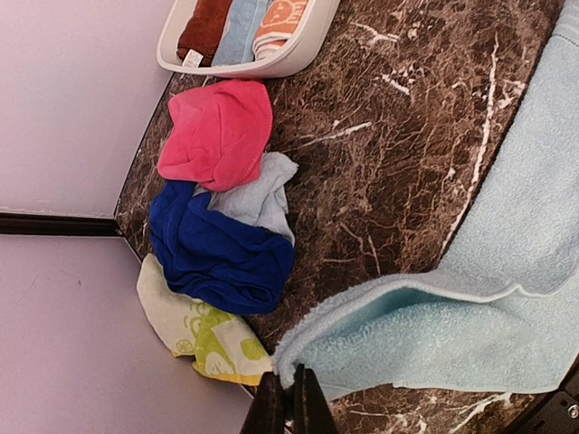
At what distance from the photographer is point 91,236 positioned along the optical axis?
57.3 cm

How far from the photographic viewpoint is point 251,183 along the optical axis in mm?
336

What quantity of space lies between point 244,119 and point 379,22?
0.206m

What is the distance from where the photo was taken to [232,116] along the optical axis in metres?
0.346

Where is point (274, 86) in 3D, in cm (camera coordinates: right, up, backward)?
(-0.9, 17.4, -38.6)

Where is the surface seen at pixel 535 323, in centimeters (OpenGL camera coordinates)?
(23.4, -9.7, -20.8)

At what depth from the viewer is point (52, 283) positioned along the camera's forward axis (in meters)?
0.405

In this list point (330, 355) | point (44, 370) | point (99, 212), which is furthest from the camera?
point (99, 212)

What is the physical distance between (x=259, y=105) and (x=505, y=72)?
0.915 ft

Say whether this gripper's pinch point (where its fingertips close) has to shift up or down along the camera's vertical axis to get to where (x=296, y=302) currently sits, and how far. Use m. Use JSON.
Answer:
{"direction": "down", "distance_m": 0.044}

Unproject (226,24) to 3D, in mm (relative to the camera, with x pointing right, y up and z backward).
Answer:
(-78, 275, -378)

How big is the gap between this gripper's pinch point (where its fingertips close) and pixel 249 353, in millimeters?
302

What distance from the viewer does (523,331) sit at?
0.696ft

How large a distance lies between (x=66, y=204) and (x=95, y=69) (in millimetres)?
271

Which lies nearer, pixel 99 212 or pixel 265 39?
pixel 265 39

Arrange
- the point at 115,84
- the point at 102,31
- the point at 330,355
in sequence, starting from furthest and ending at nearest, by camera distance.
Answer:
the point at 115,84 > the point at 102,31 > the point at 330,355

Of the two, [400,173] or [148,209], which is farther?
[148,209]

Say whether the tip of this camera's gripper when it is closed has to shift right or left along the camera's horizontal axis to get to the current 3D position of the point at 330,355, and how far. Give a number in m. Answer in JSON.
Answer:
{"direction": "right", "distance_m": 0.019}

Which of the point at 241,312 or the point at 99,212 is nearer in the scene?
the point at 241,312

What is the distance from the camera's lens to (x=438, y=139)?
0.278 meters

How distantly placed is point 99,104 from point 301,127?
375mm

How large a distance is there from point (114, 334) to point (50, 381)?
0.138 metres

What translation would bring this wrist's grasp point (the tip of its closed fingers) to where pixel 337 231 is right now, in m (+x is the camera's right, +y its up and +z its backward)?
(0.058, 0.039, -0.240)

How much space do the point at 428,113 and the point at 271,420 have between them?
1.018 ft

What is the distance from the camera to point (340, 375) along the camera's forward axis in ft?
0.425

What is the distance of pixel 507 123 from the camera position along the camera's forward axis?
240 mm

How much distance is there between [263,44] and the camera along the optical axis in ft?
1.030
